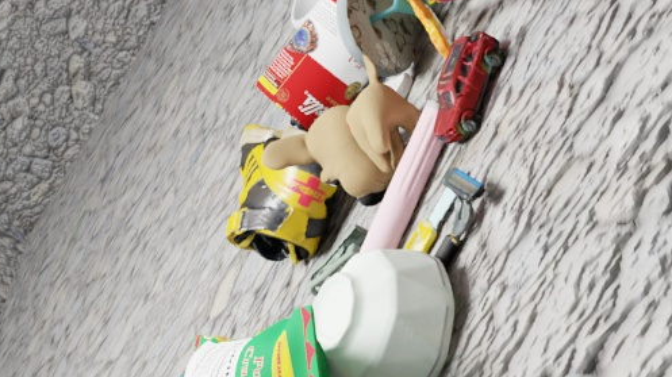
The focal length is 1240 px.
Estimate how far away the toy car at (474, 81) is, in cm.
95.6
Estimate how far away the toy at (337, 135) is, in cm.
103.7
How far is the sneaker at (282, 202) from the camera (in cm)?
119.9
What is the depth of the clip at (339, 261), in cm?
104.7
